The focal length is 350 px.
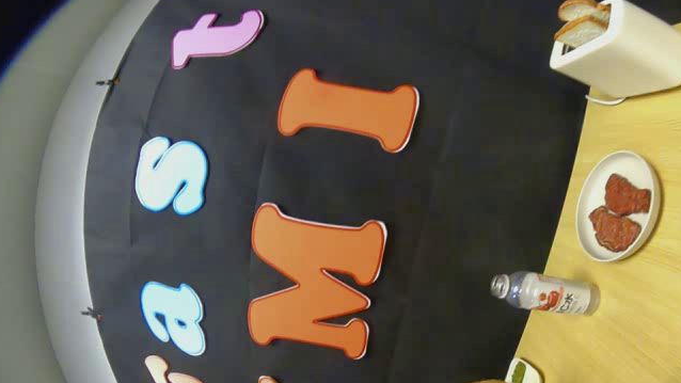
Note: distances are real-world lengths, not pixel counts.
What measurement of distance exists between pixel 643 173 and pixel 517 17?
54.1 cm

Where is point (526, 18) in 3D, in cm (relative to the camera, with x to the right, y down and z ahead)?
(39.1, -51.7, 65.8)

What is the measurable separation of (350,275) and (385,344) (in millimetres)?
216

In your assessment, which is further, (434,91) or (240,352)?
(240,352)

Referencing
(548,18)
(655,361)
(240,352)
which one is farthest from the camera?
(240,352)

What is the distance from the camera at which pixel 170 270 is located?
32.54 inches

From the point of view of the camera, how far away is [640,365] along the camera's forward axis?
0.883ft

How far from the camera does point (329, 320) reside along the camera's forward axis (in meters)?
0.763

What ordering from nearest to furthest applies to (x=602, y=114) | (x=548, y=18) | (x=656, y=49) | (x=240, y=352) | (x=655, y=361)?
(x=655, y=361) → (x=656, y=49) → (x=602, y=114) → (x=548, y=18) → (x=240, y=352)

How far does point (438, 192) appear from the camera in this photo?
2.346 feet

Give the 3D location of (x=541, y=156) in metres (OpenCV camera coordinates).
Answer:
(0.439, -0.109, 0.673)

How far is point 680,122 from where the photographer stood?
30.9 centimetres

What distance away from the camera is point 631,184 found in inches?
16.08

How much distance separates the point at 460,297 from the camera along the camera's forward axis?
2.343ft

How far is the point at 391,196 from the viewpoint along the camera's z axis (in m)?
0.731

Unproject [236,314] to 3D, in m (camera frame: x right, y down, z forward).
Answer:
(-0.284, 0.327, 0.798)

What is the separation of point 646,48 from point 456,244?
0.588 m

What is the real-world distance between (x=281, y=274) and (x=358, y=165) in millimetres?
327

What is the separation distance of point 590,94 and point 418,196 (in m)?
0.490

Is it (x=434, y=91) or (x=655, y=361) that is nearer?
(x=655, y=361)

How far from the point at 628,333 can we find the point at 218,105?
979 mm

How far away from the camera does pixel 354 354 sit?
75.5cm

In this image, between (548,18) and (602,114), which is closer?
(602,114)
